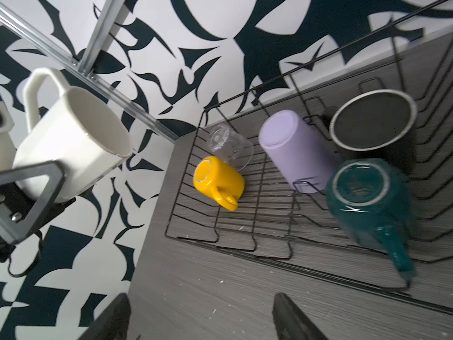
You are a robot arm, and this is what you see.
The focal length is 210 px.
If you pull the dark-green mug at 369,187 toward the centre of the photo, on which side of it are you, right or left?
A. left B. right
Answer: A. left
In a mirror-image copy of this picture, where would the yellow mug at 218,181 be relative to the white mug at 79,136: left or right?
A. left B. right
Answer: A. left
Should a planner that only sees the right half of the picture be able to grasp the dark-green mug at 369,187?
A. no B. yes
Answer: B. yes
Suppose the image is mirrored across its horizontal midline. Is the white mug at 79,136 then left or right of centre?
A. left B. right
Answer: A. left
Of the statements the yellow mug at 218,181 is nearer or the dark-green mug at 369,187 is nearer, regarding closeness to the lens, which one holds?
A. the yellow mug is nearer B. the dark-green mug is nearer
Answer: B. the dark-green mug is nearer
